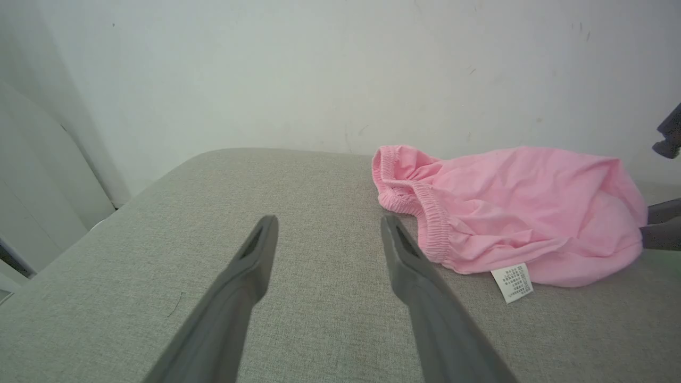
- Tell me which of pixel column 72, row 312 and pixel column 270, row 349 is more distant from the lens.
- pixel column 72, row 312
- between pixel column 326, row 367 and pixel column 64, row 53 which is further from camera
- pixel column 64, row 53
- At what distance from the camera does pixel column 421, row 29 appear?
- 467 millimetres
